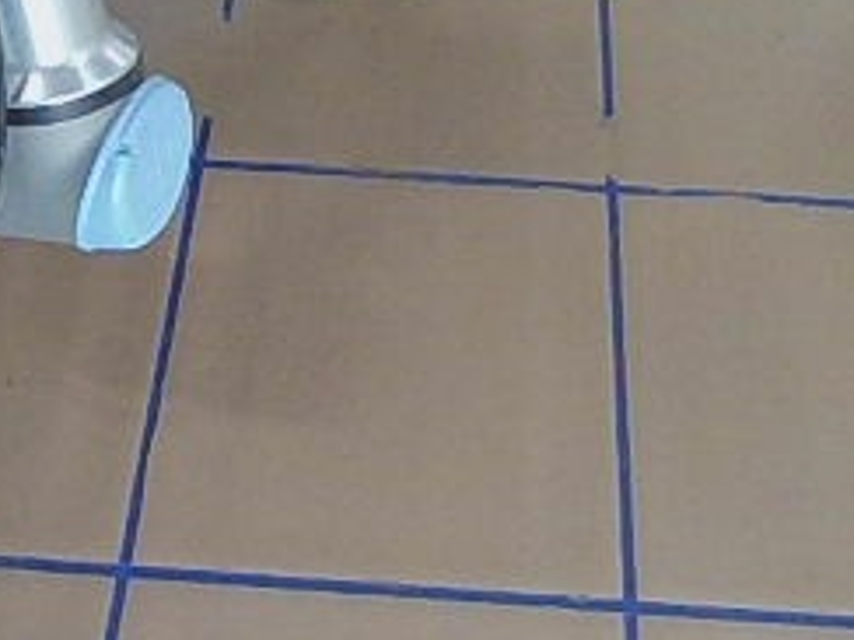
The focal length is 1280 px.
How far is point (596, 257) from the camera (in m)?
1.189
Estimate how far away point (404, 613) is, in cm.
100.3
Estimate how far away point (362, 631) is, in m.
0.995
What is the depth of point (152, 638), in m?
0.992
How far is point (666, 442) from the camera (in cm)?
108.6
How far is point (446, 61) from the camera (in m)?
1.328
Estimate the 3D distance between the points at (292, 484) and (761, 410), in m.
0.405
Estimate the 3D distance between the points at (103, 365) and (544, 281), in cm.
40.3
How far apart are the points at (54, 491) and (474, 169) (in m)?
0.491
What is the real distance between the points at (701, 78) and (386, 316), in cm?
43.0
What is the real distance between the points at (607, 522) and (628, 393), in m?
0.122
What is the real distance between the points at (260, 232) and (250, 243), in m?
0.015
